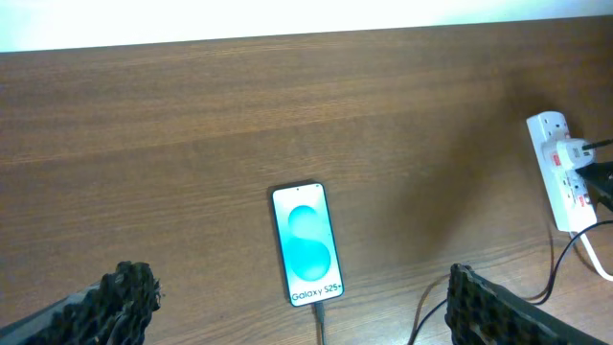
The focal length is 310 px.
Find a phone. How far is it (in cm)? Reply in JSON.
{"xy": [307, 244], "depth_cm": 42.4}
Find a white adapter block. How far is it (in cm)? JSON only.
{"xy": [548, 127], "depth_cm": 53.5}
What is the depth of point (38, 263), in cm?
36.2
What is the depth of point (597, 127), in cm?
59.5
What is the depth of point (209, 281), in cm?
39.8
